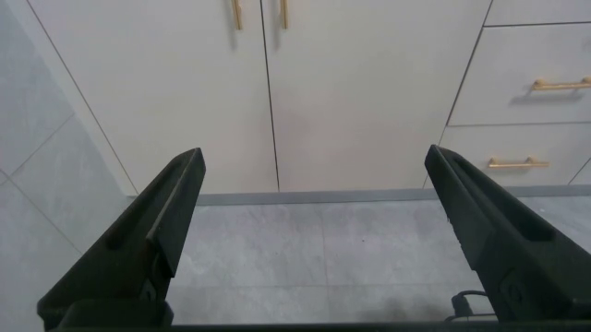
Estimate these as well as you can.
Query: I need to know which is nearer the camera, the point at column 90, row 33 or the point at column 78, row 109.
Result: the point at column 90, row 33
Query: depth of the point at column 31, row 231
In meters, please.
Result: about 0.543 m
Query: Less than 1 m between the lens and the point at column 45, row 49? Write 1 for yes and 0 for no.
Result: 1
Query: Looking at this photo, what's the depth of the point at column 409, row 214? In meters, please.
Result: about 0.929 m
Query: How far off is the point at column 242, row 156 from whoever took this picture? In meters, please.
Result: about 0.771 m
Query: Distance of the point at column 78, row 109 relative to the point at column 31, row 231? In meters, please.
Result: about 0.273 m
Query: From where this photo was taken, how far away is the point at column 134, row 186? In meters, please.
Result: about 0.832 m
